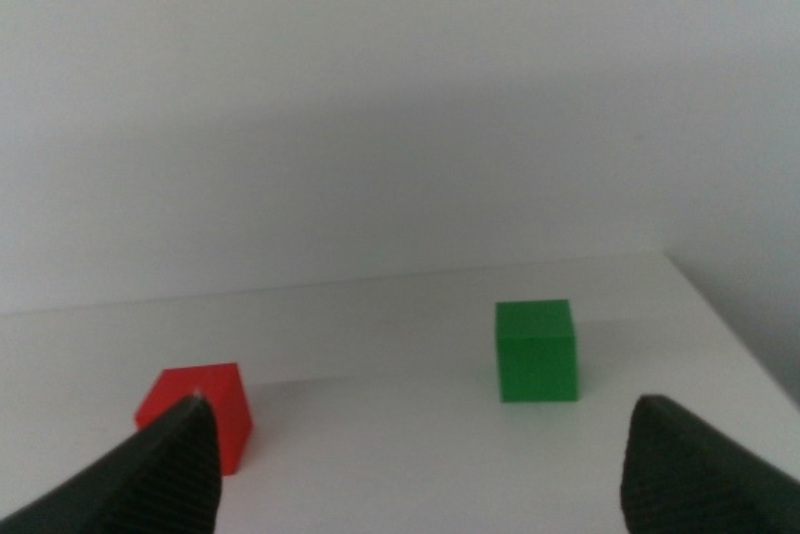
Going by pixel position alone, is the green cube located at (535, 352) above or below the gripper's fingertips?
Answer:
Above
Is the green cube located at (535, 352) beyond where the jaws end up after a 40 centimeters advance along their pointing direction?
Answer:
No
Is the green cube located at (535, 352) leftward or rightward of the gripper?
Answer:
Right
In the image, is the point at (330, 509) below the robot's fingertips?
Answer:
Yes
